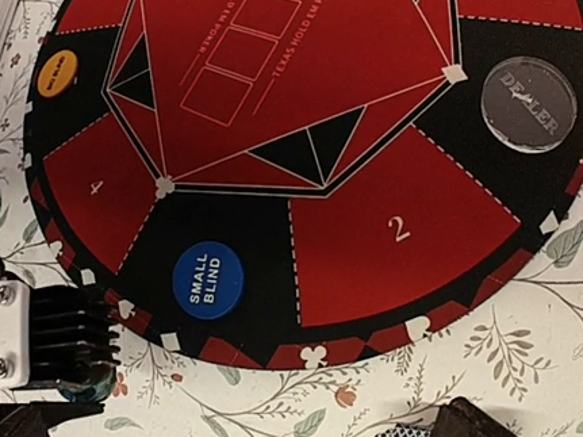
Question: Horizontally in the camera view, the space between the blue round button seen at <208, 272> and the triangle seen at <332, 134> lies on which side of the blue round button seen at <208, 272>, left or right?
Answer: right

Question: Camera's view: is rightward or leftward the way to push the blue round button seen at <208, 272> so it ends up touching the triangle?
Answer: rightward

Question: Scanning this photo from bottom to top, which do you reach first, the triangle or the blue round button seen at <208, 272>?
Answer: the blue round button

